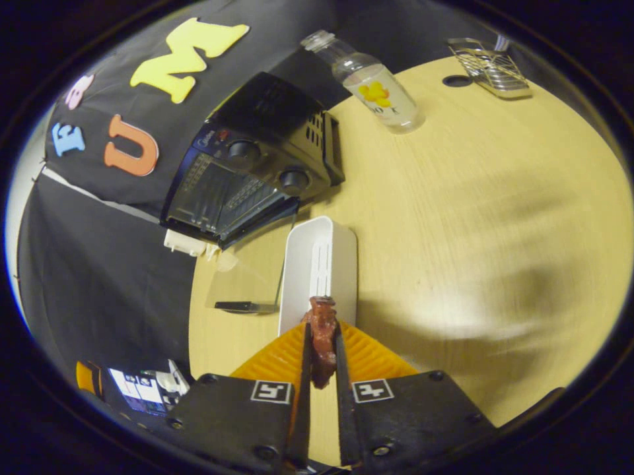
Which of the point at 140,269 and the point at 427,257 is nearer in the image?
the point at 427,257

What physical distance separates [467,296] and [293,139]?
27.2 centimetres

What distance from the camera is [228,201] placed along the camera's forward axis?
488 mm

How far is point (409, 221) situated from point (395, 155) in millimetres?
123

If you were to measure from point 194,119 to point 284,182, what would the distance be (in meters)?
0.544

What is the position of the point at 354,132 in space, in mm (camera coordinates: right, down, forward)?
(71, -228, 352)

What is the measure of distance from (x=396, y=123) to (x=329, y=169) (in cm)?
12.9

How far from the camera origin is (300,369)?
84 mm

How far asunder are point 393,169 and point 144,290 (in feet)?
3.823

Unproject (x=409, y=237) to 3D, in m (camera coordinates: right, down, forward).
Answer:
(0.099, -0.001, 0.212)

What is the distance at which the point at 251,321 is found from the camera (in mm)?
356

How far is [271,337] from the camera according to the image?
11.73 inches

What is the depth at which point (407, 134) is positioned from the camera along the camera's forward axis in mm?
259

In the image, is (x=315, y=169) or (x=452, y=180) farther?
(x=315, y=169)

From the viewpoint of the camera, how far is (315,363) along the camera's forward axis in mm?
103

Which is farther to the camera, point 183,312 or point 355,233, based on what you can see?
point 183,312

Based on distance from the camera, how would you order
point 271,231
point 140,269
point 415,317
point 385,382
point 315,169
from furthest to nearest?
point 140,269 > point 271,231 > point 315,169 > point 415,317 > point 385,382

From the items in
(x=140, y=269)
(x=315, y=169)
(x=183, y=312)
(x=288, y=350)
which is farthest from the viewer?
(x=183, y=312)

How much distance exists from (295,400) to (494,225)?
21.5 cm

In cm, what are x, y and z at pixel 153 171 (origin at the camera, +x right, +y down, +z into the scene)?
(-69.6, -32.8, 65.8)

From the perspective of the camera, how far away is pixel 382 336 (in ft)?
0.612

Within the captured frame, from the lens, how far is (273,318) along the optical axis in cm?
31.1

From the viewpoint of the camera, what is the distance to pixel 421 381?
0.059m
